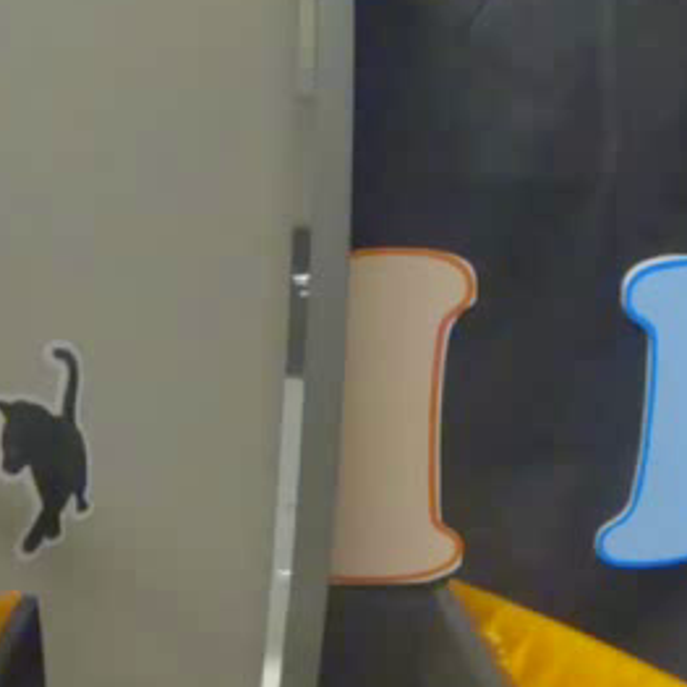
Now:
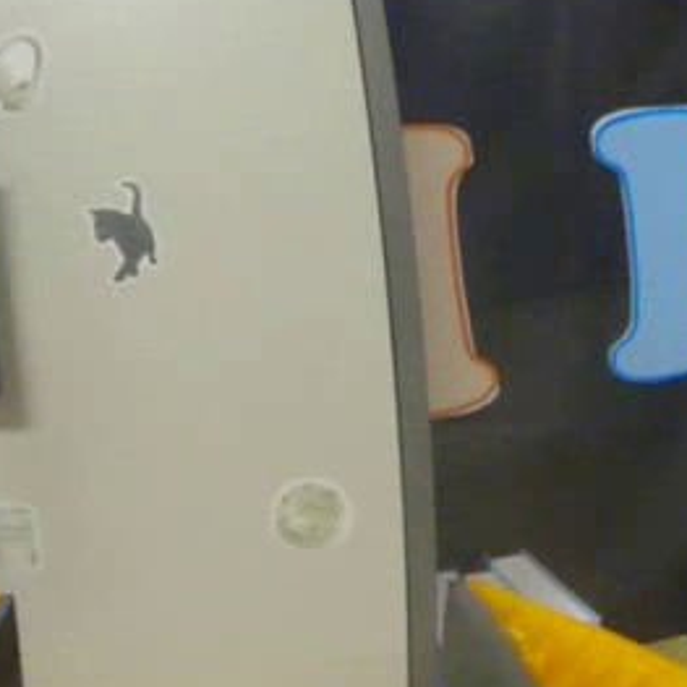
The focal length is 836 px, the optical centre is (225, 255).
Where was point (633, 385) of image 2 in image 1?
[618, 569]
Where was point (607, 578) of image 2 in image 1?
out of view
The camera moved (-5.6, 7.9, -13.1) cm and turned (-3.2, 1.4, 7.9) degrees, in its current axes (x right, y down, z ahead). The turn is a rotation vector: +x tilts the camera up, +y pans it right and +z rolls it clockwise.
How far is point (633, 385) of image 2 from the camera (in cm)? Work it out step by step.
In image 1: (618, 569)
Lens distortion: too large to triangulate
Depth ≈ 78.9 cm
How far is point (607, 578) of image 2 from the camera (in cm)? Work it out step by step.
In image 1: out of view, so can't triangulate
Depth ≈ 80.1 cm
